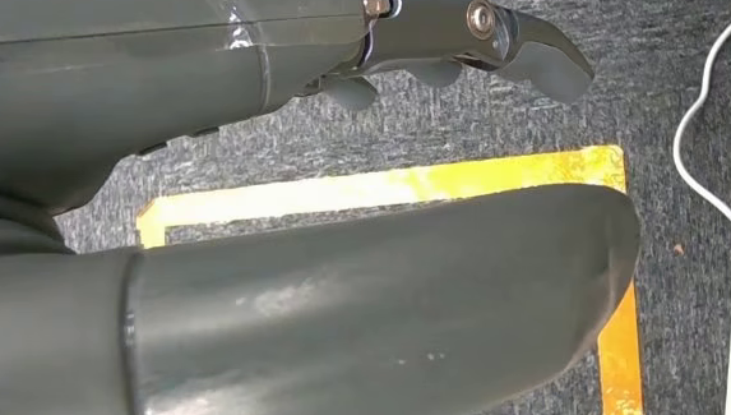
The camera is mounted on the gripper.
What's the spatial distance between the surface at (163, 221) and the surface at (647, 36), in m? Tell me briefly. ~0.734 m
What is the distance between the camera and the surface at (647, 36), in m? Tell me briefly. Maybe 0.638 m.
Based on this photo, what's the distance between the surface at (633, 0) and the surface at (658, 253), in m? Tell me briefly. 0.311 m or so.
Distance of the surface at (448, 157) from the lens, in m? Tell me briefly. Roughly 0.726 m from the viewpoint.
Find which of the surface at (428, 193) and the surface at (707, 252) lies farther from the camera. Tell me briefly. Farther: the surface at (428, 193)
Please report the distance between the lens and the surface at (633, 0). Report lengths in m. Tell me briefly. Somewhere near 0.647 m.
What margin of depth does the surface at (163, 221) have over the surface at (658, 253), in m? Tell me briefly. Something like 0.269 m.
